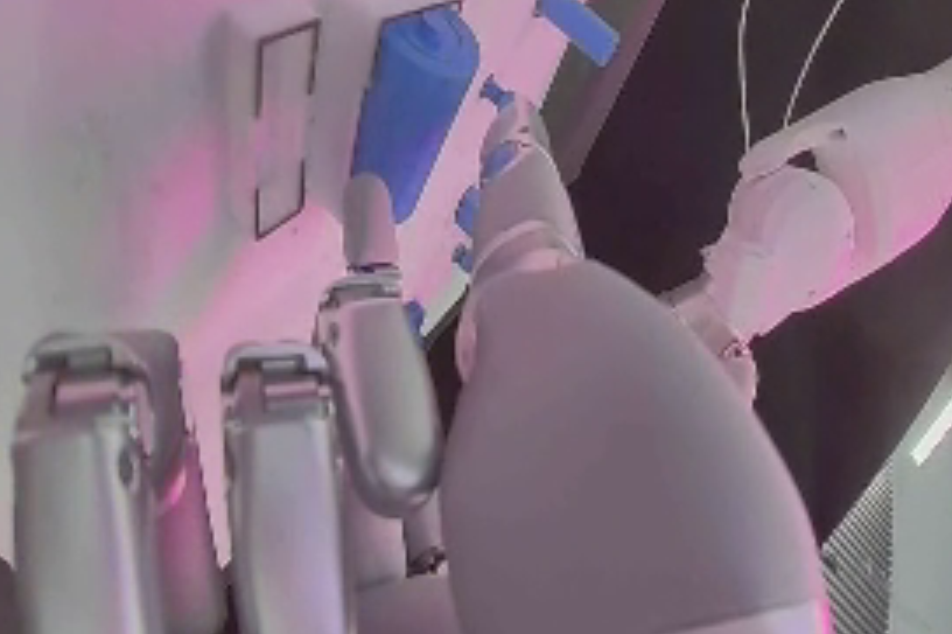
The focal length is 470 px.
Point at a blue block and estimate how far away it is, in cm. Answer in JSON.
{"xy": [428, 61], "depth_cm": 12.1}
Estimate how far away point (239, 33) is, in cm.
9.2
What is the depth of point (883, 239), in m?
0.273
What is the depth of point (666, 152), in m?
0.694
